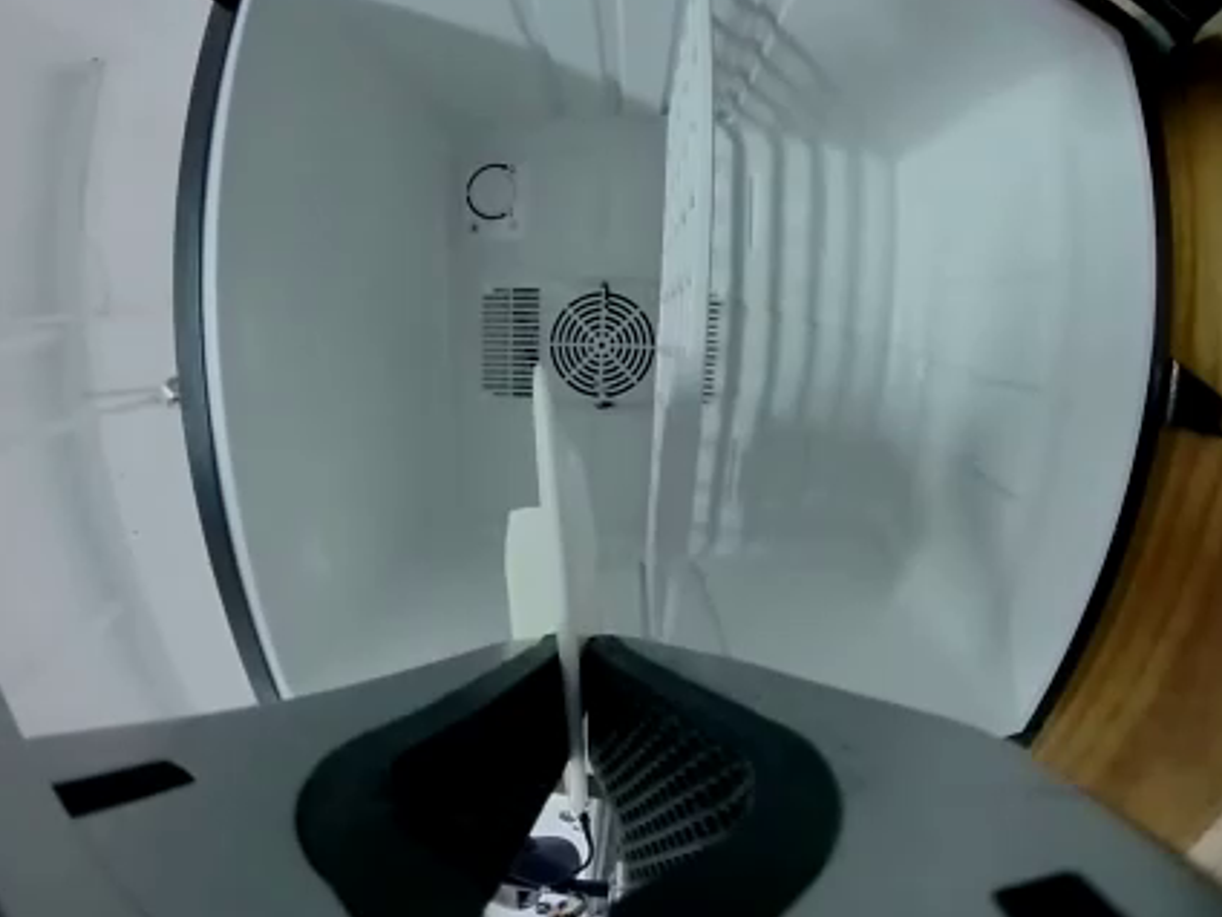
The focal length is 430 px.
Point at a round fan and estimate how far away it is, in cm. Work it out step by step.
Location: (598, 344)
Edges: (566, 308), (639, 381)
Apparent size = sqrt((639 - 566)^2 + (381 - 308)^2) = 103 px
Physical size: about 8.7 cm
Depth = focal length * physical size / apparent size = 430 * 8.7 / 103 = 36.3 cm
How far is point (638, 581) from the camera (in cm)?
34.3
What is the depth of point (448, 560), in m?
0.34
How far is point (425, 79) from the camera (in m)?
0.27
